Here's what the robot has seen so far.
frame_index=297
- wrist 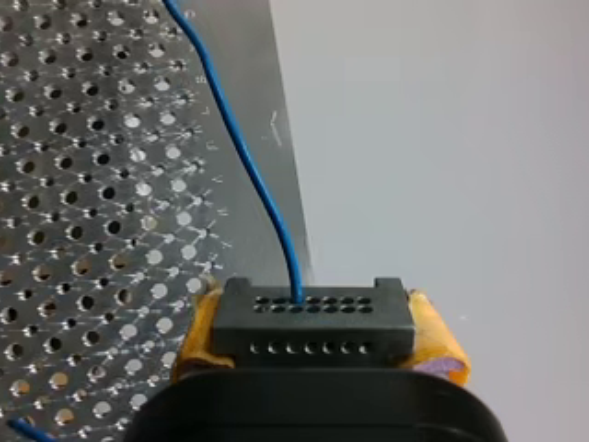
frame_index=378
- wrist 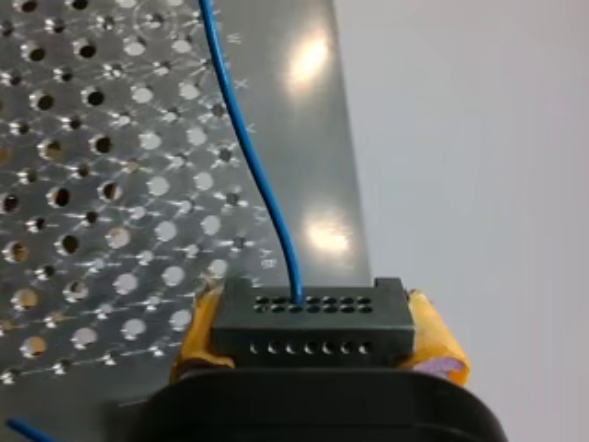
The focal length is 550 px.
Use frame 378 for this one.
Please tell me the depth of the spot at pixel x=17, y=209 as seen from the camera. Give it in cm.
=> 22.9 centimetres
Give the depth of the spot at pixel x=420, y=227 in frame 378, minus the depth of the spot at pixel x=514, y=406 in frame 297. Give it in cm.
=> -9.7 centimetres
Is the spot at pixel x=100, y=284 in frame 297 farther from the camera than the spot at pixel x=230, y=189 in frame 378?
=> Yes
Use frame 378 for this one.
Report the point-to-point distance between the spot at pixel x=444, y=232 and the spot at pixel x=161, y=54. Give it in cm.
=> 16.2 centimetres
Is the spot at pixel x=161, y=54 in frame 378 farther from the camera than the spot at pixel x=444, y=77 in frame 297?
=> No
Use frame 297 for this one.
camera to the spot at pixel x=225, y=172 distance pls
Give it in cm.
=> 33.4 centimetres
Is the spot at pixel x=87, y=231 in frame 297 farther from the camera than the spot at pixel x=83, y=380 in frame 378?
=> Yes
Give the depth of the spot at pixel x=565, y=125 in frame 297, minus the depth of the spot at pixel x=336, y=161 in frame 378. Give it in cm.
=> 14.2 centimetres
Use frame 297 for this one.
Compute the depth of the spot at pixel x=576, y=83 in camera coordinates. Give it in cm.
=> 40.8 centimetres
